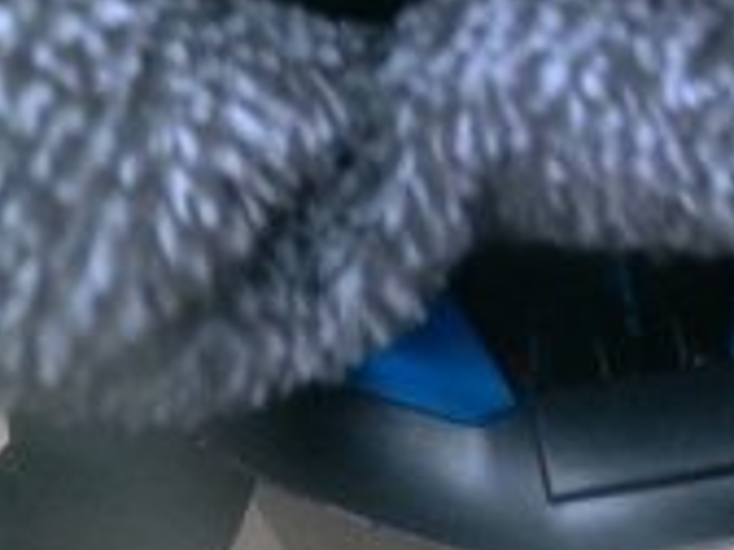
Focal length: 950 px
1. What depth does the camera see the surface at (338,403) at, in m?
0.072m
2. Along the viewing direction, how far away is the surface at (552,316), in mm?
77mm
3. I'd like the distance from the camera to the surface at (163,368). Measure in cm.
4.8cm
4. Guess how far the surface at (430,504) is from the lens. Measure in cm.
6.7cm
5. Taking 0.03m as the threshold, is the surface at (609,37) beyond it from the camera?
Yes
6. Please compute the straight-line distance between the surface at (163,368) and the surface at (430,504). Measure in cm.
2.6cm
